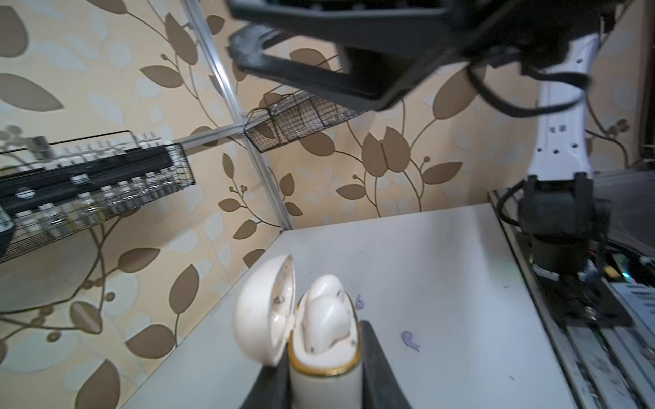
[request] whether the white tabletop located at 442,265 is farther from the viewer than the open cream gold-rimmed charging case located at 324,380
[A] No [B] Yes
[reply] B
[request] In the actual world, pixel 587,171 is how far from the open cream gold-rimmed charging case located at 324,380?
[A] 0.413 metres [B] 0.710 metres
[reply] A
[request] Depth of pixel 89,389 from the viewer?
[A] 0.439 metres [B] 0.286 metres [C] 0.187 metres
[reply] A
[request] How long would a straight line from pixel 524,385 to the white tabletop located at 442,265 be?
[A] 0.219 metres [B] 0.118 metres
[reply] A
[request] Camera distance of pixel 142,376?
[A] 0.507 metres [B] 1.084 metres
[reply] A
[request] Compute the norm of the vector from pixel 556,303 to pixel 330,373.
[A] 0.231 metres [B] 0.416 metres [C] 0.748 metres
[reply] B
[request] Between pixel 320,320 and pixel 89,389, how far is it?
[A] 0.990 metres [B] 0.660 metres
[reply] B
